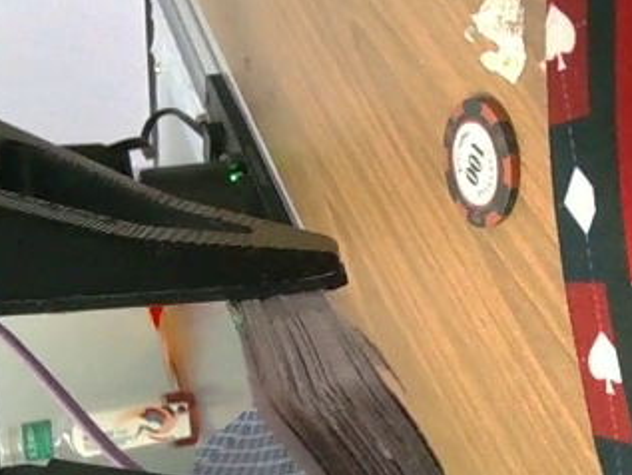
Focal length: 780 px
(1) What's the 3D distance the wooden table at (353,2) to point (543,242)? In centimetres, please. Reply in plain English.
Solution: The real-world distance between the wooden table at (353,2) and point (543,242) is approximately 14.6cm.
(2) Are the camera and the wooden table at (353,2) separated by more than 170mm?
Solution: Yep
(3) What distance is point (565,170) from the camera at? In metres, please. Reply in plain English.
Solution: Seen from the camera, point (565,170) lies at a depth of 0.198m.
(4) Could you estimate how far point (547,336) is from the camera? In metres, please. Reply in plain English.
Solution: Along the camera's viewing axis, point (547,336) is 0.221m out.
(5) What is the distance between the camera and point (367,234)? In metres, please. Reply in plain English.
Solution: Measured from the camera, point (367,234) is 0.342m away.
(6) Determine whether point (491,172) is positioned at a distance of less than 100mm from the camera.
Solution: Nope
